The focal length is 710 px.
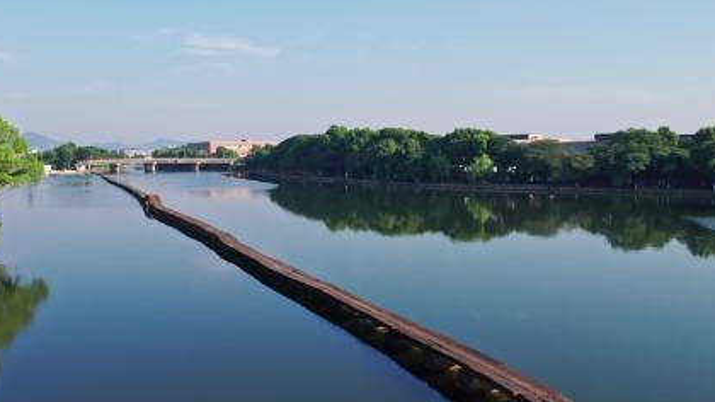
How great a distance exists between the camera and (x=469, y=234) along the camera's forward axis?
54061mm

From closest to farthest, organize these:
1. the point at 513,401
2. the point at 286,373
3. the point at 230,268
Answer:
the point at 513,401, the point at 286,373, the point at 230,268

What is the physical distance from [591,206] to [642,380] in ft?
204

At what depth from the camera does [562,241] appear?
5084cm

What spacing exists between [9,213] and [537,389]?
222 feet

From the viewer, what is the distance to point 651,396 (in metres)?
18.9

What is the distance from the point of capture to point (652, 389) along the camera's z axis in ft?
63.7

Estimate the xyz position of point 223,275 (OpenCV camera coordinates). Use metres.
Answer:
(-6.99, 3.87, 36.35)

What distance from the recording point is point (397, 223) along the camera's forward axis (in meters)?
61.7

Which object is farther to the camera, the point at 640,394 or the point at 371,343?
the point at 371,343

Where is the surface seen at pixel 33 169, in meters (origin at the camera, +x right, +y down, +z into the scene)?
(-25.63, -2.52, 53.97)

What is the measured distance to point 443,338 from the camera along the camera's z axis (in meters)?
22.0

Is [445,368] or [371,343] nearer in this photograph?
[445,368]

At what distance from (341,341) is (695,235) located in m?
38.4

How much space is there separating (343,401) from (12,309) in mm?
16366

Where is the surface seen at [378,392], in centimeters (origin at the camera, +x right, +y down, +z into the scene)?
(56, 523, 1919)

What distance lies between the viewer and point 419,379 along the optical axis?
67.1 ft

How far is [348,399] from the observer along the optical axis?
1849 centimetres

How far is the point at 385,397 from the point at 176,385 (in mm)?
5736

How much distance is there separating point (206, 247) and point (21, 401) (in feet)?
94.3

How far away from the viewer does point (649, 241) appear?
5116cm

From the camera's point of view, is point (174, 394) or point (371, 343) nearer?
point (174, 394)

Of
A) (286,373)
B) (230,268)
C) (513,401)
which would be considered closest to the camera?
(513,401)
